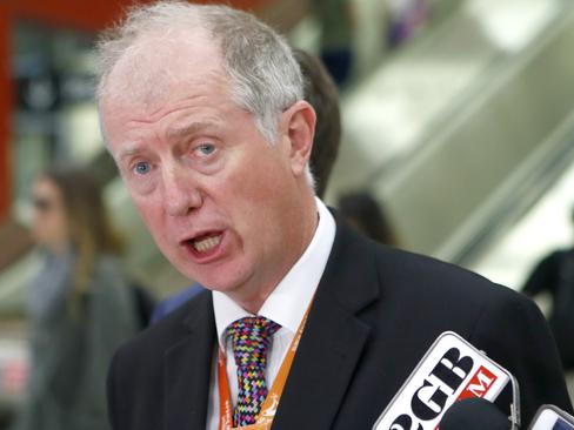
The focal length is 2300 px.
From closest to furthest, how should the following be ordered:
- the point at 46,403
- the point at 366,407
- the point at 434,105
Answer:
the point at 366,407
the point at 46,403
the point at 434,105

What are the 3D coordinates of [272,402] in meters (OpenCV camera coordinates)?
(-0.02, 0.27, 3.34)

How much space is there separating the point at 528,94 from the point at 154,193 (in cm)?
1666

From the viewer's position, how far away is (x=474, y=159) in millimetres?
19299

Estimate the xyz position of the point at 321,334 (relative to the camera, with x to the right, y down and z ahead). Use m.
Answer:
(0.05, 0.17, 3.36)

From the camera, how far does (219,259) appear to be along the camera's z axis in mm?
3300

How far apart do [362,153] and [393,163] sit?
4.11ft

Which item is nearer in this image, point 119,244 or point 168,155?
point 168,155

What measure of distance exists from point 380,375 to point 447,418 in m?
0.65

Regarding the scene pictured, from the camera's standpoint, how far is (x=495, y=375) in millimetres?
2694

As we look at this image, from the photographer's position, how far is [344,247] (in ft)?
11.8

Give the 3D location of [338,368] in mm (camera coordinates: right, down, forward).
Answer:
(73, 220, 3300)

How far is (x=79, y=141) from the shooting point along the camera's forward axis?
23060 millimetres

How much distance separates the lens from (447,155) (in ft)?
63.7

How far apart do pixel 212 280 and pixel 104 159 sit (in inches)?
716

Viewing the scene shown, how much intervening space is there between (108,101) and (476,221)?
48.2ft

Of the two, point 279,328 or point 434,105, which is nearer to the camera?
point 279,328

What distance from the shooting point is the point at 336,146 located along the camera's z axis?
460cm

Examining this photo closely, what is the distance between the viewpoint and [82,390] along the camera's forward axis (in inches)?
352

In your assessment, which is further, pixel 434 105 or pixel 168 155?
pixel 434 105

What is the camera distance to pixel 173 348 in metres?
3.77

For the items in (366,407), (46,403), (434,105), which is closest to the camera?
(366,407)

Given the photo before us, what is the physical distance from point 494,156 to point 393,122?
2.39 metres
